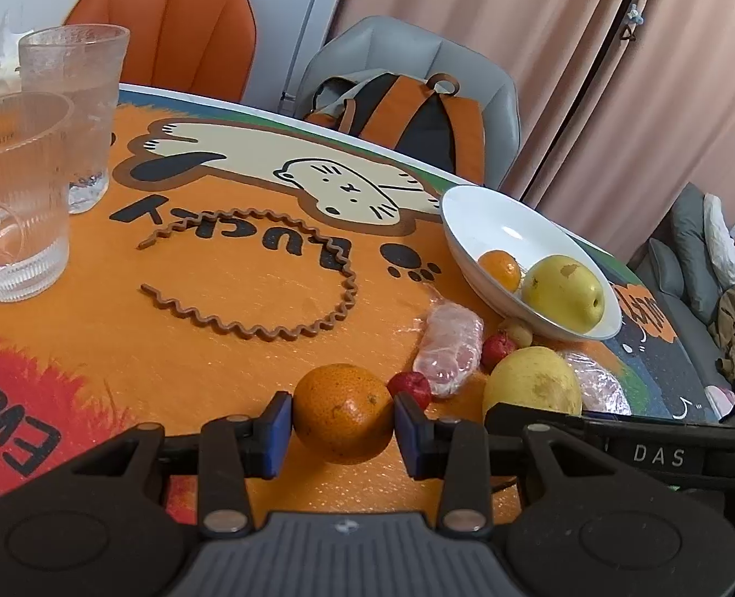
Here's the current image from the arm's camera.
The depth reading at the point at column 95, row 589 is 36 mm.
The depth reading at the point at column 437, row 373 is 232 mm.
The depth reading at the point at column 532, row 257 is 411 mm.
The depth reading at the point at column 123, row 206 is 258 mm.
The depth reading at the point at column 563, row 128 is 1455 mm.
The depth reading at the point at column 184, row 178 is 309 mm.
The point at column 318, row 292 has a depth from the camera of 268 mm.
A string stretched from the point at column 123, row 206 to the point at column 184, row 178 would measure 67 mm.
